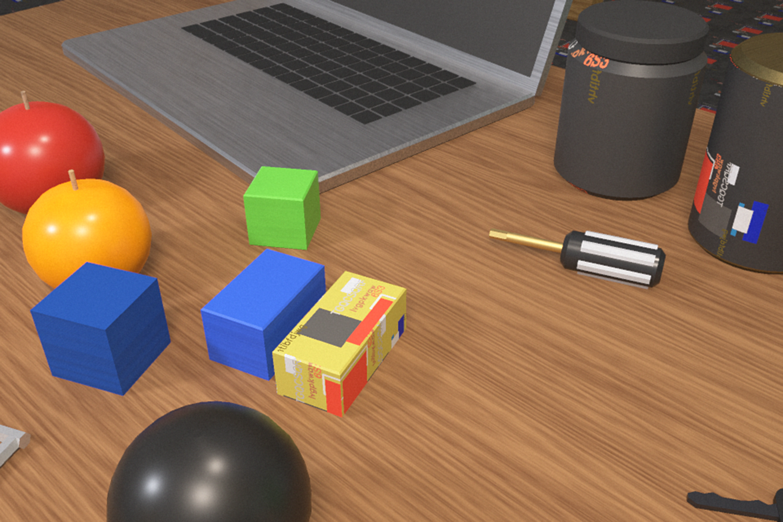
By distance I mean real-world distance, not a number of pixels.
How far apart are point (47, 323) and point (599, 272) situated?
26.8 centimetres

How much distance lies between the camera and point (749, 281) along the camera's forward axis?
0.42 m

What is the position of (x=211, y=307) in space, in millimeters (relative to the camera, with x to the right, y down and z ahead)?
(-80, 21, 353)

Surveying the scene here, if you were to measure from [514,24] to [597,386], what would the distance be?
0.34 metres

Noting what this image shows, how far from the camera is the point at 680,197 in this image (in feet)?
1.61

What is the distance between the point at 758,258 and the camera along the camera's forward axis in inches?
16.44

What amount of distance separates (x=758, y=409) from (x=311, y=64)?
17.14 inches

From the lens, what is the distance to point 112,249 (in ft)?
1.26

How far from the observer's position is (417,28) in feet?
2.21

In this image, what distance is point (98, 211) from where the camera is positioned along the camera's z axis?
0.38 m

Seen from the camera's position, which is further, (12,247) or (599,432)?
(12,247)

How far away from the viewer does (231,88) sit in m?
0.60

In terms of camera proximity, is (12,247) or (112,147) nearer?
(12,247)

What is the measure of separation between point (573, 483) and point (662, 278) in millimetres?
154

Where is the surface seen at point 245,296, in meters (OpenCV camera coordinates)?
(-0.067, 0.016, 0.359)

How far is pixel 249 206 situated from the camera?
0.43 meters

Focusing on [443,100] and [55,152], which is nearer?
[55,152]
